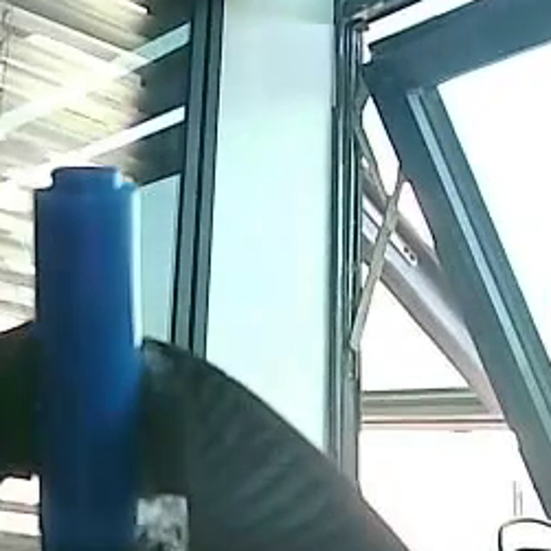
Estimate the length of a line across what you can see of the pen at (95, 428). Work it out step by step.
True size ≈ 1.1 cm
Opposite edges: (43, 430), (135, 428)
Size in pixels = √((135 - 43)² + (430 - 428)²) = 92 px
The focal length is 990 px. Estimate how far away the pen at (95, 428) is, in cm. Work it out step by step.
Depth = focal length · true size / size in pixels = 990 · 1.1 / 92 = 11.8 cm
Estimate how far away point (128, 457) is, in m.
0.120
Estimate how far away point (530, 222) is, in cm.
94.1
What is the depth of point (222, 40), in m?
0.876
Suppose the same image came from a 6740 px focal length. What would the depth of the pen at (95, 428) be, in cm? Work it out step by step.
Depth = focal length · true size / size in pixels = 6740 · 1.1 / 92 = 80.6 cm
